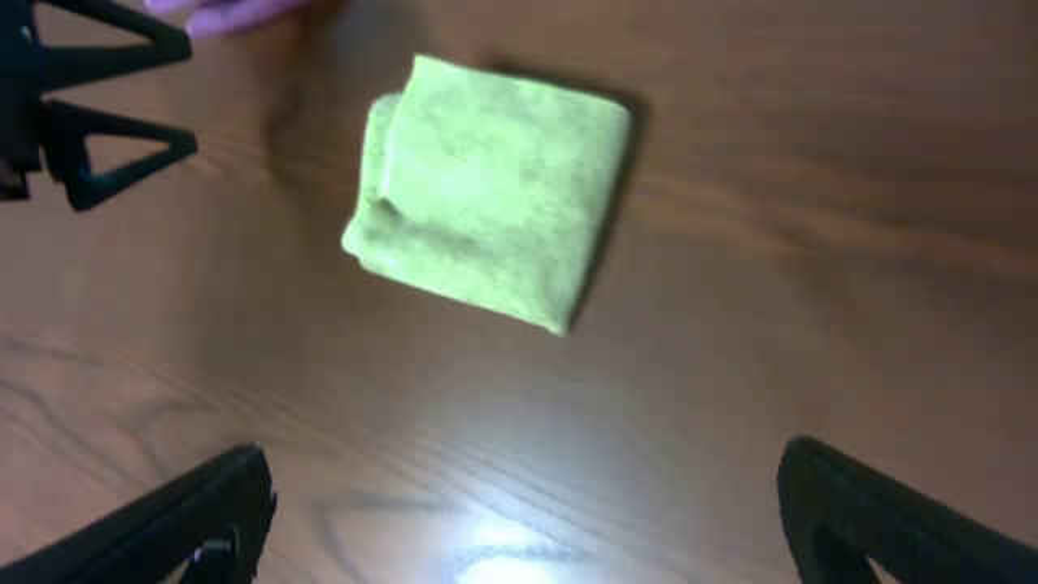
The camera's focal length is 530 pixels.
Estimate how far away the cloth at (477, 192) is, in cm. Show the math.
True span ≈ 12.9 cm
Endpoints: (446, 295), (513, 79)
Span in pixels = √((513 - 446)² + (295 - 79)²) = 226 px
Depth = focal length · true span / span in pixels = 530 · 12.9 / 226 = 30.3 cm
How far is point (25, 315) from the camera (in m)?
0.522
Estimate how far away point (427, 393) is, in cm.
33.2
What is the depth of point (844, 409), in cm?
24.6
